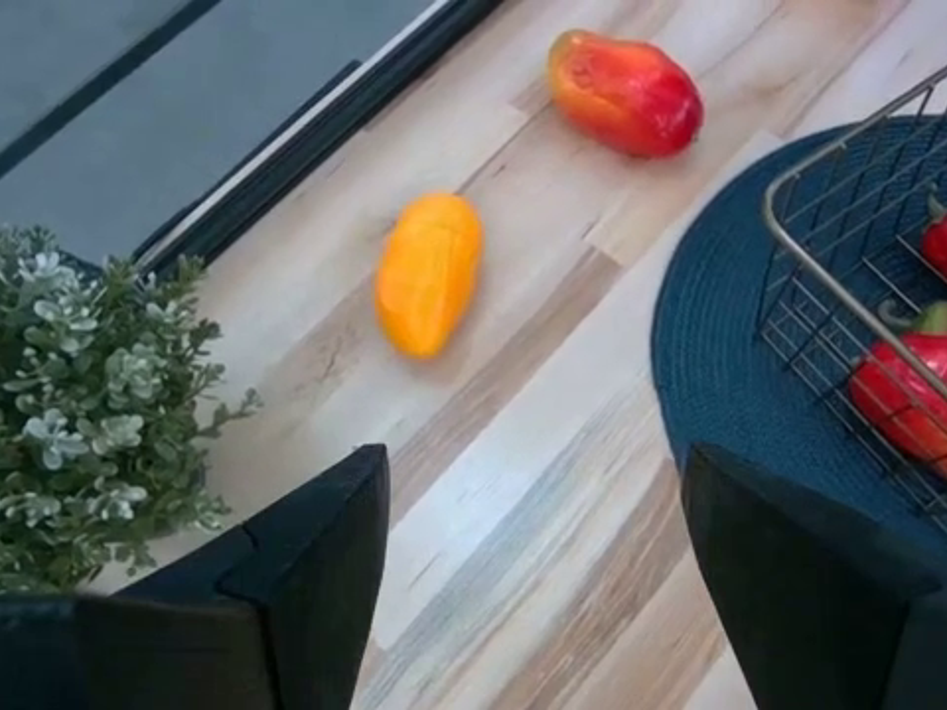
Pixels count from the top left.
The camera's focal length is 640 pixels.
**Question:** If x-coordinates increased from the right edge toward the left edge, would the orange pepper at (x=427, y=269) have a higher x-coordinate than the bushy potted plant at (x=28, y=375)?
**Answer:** No

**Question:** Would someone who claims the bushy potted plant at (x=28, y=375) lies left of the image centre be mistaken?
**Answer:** No

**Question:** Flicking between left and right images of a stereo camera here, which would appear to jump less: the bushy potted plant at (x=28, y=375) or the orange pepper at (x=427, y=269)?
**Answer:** The orange pepper

